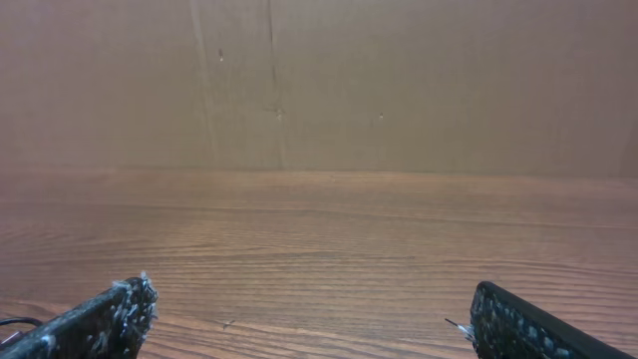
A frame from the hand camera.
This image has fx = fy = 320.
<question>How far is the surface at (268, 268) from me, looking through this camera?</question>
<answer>38.5 cm</answer>
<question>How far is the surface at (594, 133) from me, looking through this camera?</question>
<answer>53.7 cm</answer>
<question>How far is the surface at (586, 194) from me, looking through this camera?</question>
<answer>50.5 cm</answer>
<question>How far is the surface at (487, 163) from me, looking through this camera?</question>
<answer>58.6 cm</answer>
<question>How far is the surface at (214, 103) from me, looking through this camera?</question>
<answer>62.7 cm</answer>
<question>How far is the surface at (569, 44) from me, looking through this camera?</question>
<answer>49.4 cm</answer>
